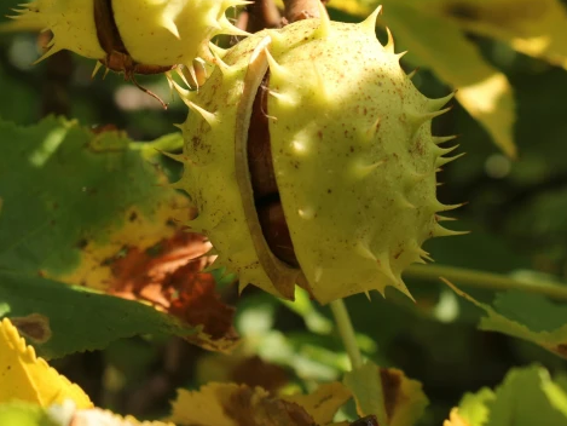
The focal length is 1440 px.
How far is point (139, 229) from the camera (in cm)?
32.7
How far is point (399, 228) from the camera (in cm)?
27.8
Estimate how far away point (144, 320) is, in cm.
31.1
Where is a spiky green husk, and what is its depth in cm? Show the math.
Position in the image: (322, 160)
Endpoints: (288, 27), (353, 293)
Apparent size = sqrt((353 - 288)**2 + (293 - 27)**2) = 274 px
Real size ~ 5.3 cm
Depth = focal length * real size / apparent size = 1440 * 5.3 / 274 = 27.9 cm
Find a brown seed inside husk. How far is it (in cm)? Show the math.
Position in the image: (267, 182)
Endpoints: (265, 75), (279, 259)
Apparent size = sqrt((279 - 265)**2 + (259 - 75)**2) = 185 px
Real size ~ 3.6 cm
Depth = focal length * real size / apparent size = 1440 * 3.6 / 185 = 28.0 cm
